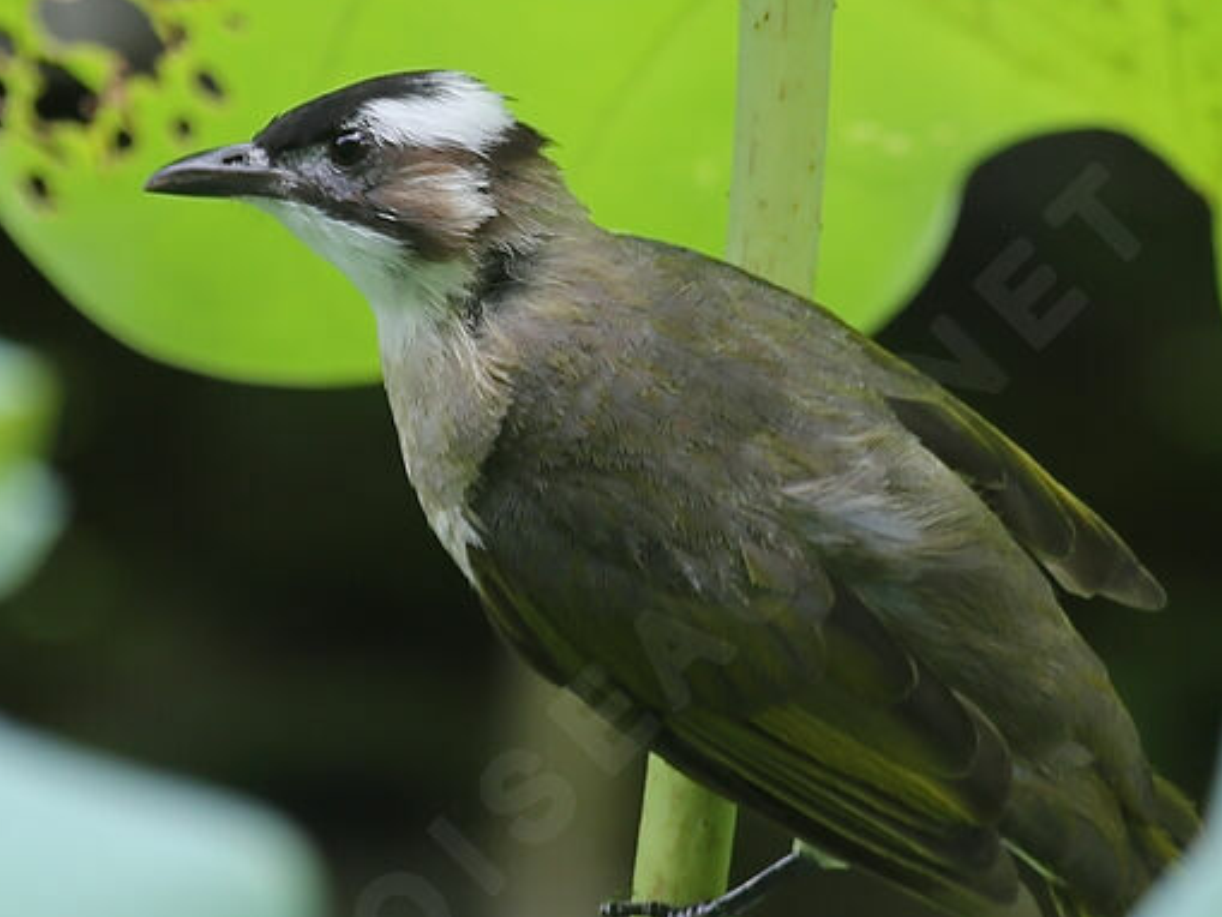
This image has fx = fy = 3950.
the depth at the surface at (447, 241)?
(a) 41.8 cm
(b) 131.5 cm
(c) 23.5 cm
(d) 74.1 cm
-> (a) 41.8 cm
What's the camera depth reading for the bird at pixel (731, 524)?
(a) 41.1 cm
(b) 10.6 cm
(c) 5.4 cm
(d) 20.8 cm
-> (a) 41.1 cm
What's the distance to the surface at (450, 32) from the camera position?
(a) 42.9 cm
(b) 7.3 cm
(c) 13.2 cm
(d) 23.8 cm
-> (a) 42.9 cm
